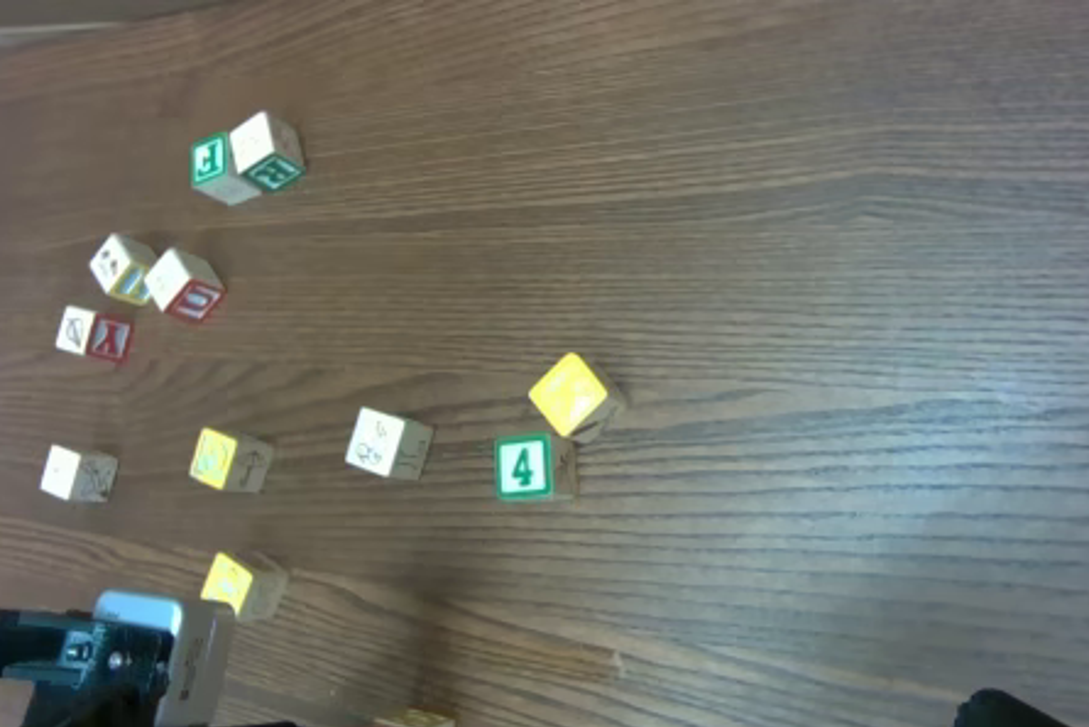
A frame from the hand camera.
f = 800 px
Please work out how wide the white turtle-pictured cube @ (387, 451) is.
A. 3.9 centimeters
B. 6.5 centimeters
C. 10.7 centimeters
A. 3.9 centimeters
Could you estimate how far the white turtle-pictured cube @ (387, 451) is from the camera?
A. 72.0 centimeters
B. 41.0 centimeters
B. 41.0 centimeters
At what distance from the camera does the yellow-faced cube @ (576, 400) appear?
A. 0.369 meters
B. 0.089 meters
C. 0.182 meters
A. 0.369 meters
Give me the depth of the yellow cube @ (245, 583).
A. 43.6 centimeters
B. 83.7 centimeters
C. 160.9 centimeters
A. 43.6 centimeters
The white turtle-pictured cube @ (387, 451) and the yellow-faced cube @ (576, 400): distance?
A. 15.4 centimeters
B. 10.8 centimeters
B. 10.8 centimeters
